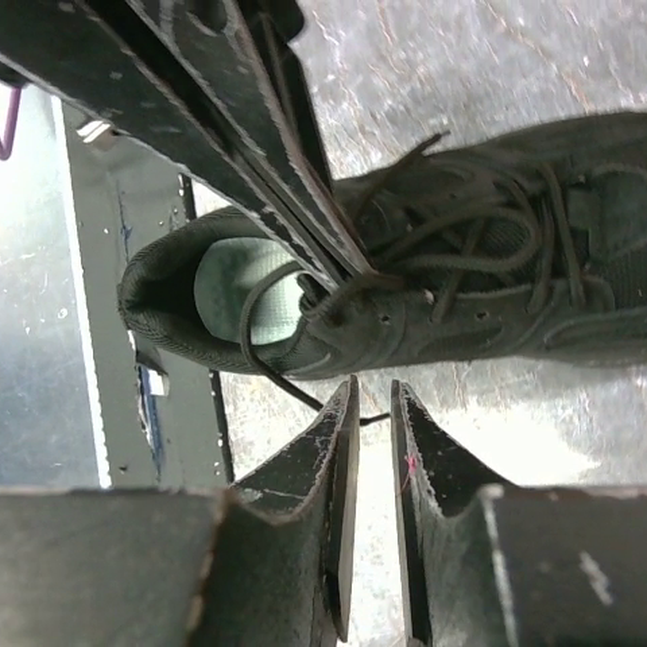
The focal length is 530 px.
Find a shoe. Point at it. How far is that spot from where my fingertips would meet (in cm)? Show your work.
Where the fingertips would meet: at (374, 398), depth ≈ 14.9 cm
Shoe: at (624, 236), depth ≈ 16.4 cm
Ahead = object depth - fingertip depth = 16.4 - 14.9 = 1.5 cm
Right of the fingertips ≈ 7.8 cm
Down from the fingertips ≈ -4.8 cm
Total distance = √(ahead² + right² + down²) = √(1.5² + 7.8² + (-4.8)²) = 9.3 cm
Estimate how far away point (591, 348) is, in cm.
19.2
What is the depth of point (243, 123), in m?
0.121
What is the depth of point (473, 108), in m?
0.265
